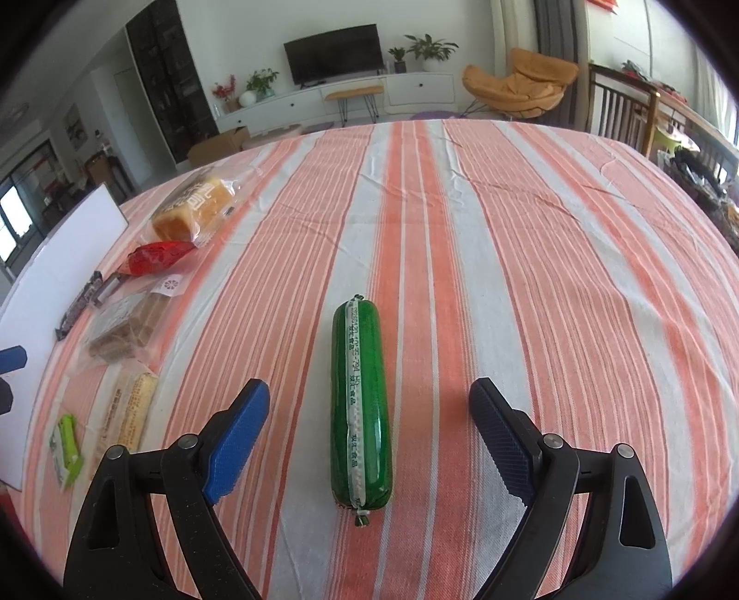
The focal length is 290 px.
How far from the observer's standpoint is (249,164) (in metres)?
0.373

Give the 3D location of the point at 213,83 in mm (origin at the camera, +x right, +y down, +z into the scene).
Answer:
(-1549, -2256, 1916)

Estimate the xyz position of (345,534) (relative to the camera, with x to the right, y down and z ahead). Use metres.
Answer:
(-0.008, 0.093, 0.087)

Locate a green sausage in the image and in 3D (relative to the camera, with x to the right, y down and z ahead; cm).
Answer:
[361, 406], at (-0.1, 3.8, 10.2)

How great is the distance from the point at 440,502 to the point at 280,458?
73 millimetres

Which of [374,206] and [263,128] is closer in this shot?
[374,206]

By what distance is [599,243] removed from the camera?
16.0 centimetres

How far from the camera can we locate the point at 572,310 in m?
0.133

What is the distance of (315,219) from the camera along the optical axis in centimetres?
22.7

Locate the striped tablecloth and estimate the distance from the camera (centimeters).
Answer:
(531, 259), 16.2 centimeters

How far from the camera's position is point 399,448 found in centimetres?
10.9

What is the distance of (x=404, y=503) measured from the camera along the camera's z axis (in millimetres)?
93

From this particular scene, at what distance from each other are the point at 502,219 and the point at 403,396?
0.152m

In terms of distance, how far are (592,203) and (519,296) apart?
0.162 meters

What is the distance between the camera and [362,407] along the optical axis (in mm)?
101

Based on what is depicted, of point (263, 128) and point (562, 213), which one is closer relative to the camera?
point (562, 213)

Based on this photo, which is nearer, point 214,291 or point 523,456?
point 523,456

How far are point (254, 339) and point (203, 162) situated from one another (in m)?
2.986

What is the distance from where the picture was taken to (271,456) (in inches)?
4.44
